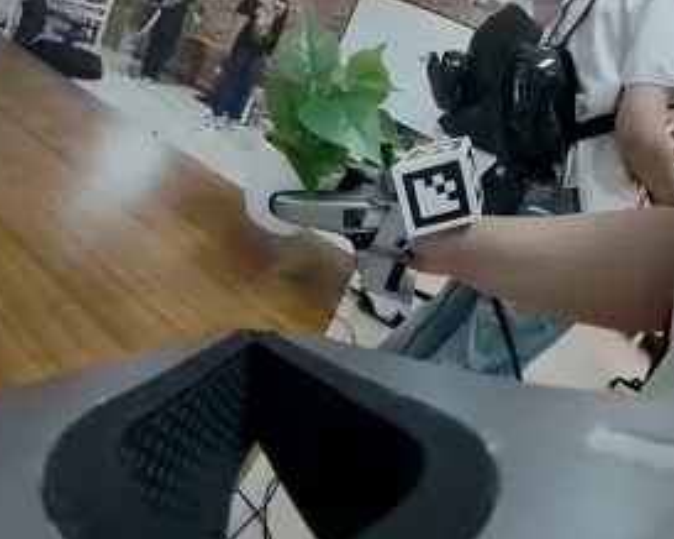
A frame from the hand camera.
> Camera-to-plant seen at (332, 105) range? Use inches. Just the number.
11.3
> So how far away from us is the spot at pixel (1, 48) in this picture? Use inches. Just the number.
20.4
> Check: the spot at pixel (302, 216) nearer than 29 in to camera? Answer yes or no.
Yes.
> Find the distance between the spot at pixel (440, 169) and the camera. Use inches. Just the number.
12.6
